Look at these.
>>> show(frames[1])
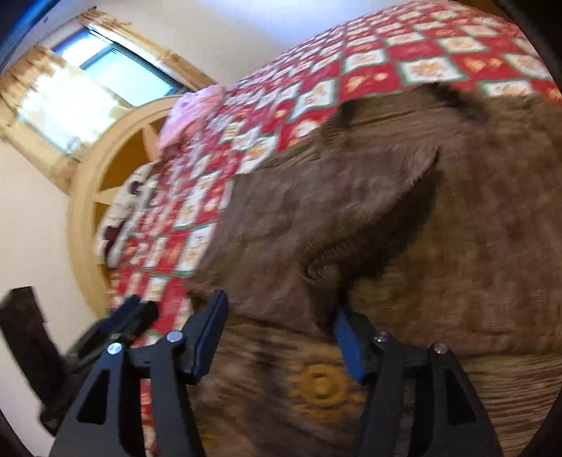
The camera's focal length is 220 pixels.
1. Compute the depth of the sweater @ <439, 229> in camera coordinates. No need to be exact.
0.10 metres
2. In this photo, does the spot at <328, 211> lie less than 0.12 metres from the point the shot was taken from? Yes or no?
no
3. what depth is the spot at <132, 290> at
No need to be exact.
0.45 metres
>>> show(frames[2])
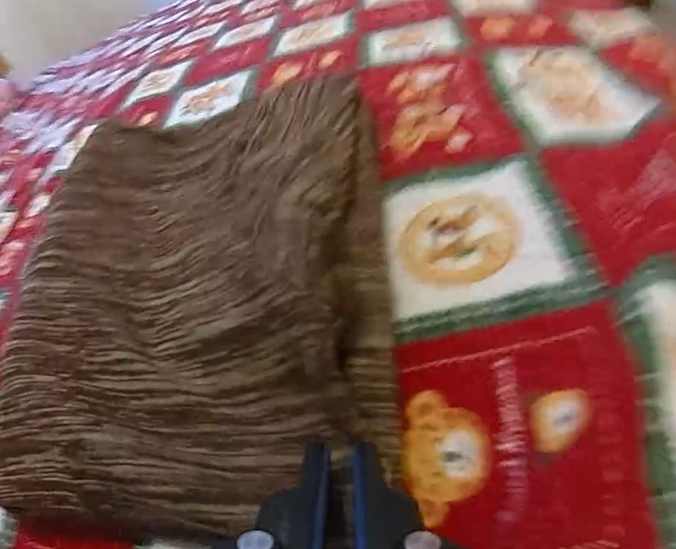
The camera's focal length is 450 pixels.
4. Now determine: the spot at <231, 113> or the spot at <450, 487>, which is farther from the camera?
the spot at <231, 113>
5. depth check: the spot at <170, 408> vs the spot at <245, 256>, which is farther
the spot at <245, 256>
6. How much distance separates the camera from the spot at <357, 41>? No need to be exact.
0.37 metres
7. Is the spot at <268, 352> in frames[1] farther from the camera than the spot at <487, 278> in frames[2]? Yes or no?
no
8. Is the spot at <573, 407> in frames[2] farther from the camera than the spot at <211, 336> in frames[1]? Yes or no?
yes
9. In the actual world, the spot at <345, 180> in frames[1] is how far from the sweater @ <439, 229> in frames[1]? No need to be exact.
0.08 metres
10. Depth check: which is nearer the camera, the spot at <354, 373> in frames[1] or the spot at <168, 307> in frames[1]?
the spot at <354, 373> in frames[1]
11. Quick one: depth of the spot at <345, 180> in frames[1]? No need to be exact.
0.16 metres
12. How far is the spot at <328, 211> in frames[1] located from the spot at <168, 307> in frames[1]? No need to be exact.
0.27 metres
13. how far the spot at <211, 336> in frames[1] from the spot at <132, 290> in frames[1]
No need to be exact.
0.50 metres
